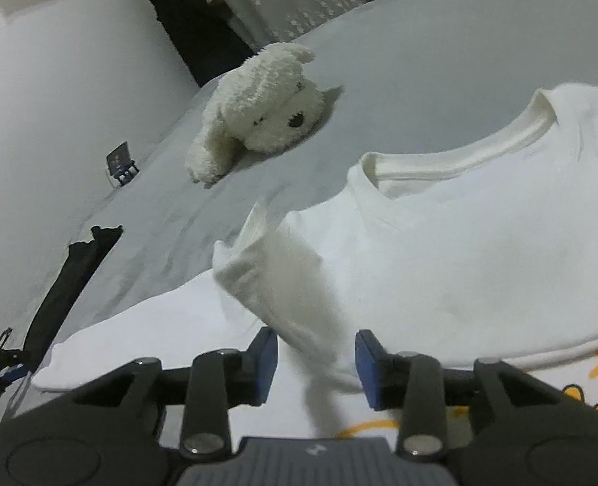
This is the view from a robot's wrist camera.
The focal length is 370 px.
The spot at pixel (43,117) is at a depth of 150.7 cm.
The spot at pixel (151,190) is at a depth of 75.9 cm.
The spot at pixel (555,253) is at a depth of 13.9 cm.
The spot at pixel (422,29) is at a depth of 50.6 cm.
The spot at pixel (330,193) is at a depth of 30.4 cm.
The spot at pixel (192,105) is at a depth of 149.1 cm.
